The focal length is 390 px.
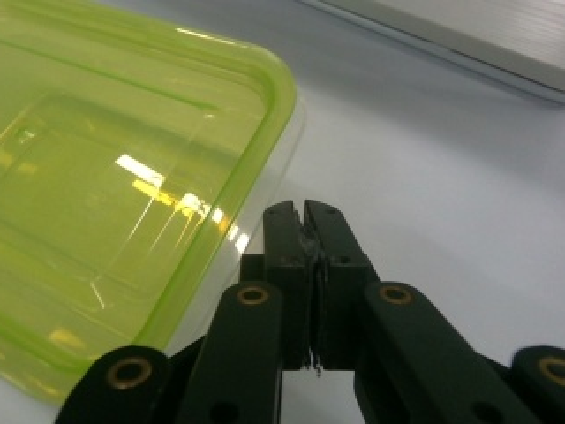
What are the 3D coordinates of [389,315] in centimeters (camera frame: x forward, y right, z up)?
(6.6, 1.8, -1.8)

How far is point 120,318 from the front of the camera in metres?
0.128

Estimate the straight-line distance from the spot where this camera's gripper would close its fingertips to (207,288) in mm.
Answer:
42

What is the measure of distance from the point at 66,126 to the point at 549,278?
20.9 centimetres

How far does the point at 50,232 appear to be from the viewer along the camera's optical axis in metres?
0.154

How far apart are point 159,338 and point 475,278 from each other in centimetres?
11.1

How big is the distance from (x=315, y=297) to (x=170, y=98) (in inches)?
5.37

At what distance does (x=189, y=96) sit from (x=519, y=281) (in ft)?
0.511

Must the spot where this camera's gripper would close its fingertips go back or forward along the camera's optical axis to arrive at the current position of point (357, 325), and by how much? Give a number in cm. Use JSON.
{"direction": "back", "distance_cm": 3.6}

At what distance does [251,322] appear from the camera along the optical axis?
64 mm

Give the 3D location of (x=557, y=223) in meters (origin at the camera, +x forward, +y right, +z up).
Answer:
(0.145, 0.101, -0.004)

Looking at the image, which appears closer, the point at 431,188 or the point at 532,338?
the point at 532,338

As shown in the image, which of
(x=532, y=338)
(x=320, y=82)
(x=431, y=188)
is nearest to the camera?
(x=532, y=338)

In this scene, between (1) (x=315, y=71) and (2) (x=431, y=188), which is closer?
(2) (x=431, y=188)

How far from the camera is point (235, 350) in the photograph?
57 millimetres

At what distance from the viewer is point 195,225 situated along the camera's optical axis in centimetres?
15.0

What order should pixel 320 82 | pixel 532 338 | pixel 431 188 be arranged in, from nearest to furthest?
pixel 532 338 < pixel 431 188 < pixel 320 82

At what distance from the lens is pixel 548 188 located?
0.151 meters

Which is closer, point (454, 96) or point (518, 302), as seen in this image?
point (518, 302)

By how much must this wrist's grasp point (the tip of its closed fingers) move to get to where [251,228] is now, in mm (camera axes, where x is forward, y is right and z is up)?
(34, -16, 0)

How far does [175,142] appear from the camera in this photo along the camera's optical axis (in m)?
0.170

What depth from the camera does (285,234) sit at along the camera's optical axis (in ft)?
0.299

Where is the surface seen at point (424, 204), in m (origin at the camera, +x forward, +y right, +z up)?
(0.151, 0.055, 0.003)

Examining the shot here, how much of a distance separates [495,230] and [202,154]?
0.121 metres

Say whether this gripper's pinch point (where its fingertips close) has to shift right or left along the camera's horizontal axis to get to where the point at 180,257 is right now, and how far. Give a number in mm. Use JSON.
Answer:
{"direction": "left", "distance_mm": 42}

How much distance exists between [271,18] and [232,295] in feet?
0.571

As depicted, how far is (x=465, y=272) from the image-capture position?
0.457ft
